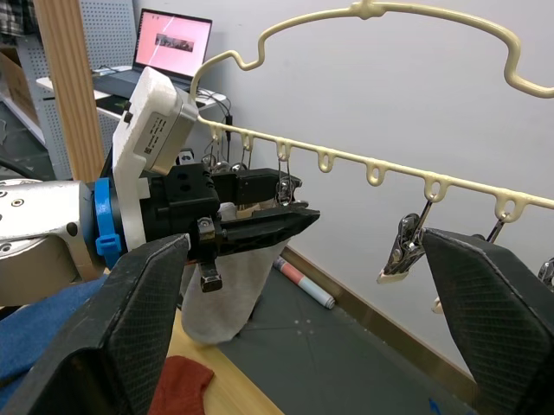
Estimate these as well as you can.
Operator: Say the depth of the surface at (151, 392). Measure in centimeters. No need to be exact.
Robot: 8 cm
Operator: Say the depth of the surface at (5, 213). Measure in centimeters. No need to be exact.
Robot: 16 cm
Operator: Say the depth of the surface at (513, 344). Measure in centimeters. No need to be exact.
Robot: 7 cm
